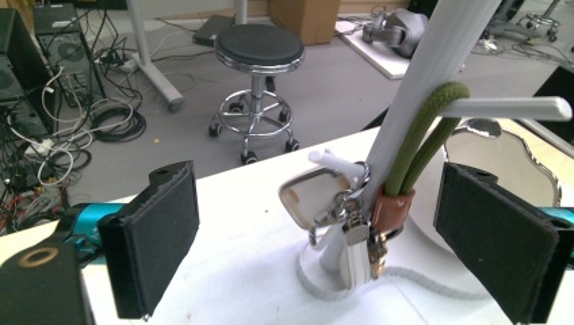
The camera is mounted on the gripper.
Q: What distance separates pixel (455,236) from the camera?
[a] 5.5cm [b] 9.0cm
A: [b] 9.0cm
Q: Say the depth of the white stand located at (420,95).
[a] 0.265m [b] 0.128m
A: [b] 0.128m
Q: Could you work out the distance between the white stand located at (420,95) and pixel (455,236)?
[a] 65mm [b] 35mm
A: [a] 65mm
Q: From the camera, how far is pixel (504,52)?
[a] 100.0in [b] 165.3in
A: [a] 100.0in
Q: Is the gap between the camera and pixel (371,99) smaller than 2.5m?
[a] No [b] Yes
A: [b] Yes
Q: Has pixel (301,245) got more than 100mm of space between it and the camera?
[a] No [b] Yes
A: [b] Yes
